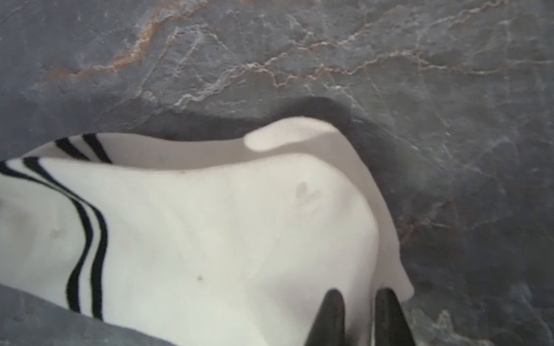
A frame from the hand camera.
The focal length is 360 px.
Which is farther away in this picture, the point at (34, 336) or the point at (390, 342)? Tell me briefly.

The point at (34, 336) is further away.

How far from the camera would you say the point at (39, 304) is? Tell me briefly.

The depth is 23 centimetres.

I need to know if the point at (508, 309) is closer than 18 centimetres to the camera.

Yes

closer one? the point at (472, 145) / the point at (154, 272)
Tell me briefly.

The closer one is the point at (472, 145).

Work out how far the point at (540, 92) is from the camera's viewpoint. Tell me briefly.

Approximately 9 centimetres.

